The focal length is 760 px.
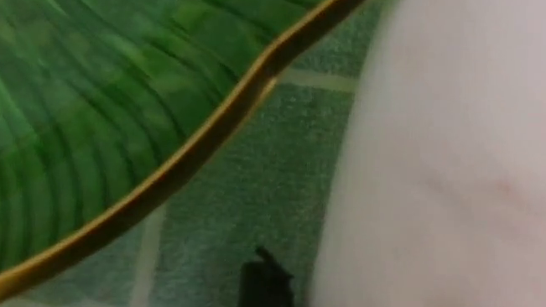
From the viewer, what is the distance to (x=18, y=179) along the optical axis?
13.0cm

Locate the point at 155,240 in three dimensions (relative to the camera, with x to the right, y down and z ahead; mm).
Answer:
(-22, 16, 139)

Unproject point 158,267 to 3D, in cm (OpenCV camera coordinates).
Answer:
(-2.1, 2.1, 13.9)

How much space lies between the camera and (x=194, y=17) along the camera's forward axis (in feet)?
0.421

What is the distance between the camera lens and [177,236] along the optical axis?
5.45 inches

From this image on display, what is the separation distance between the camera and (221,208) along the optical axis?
0.137 meters

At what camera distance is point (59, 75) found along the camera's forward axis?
13.2 cm

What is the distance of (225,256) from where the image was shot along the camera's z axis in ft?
0.454

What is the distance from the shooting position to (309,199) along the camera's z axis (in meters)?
0.135

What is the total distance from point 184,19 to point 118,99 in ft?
0.059

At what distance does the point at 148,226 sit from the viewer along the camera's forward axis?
0.138 m

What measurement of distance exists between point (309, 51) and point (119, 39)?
33 millimetres

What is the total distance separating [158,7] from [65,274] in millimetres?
53

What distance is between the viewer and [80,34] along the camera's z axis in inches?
5.17

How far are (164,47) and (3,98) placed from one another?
31 millimetres

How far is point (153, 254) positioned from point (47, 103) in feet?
0.111

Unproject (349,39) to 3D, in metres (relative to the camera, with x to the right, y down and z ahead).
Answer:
(0.013, -0.019, 0.129)
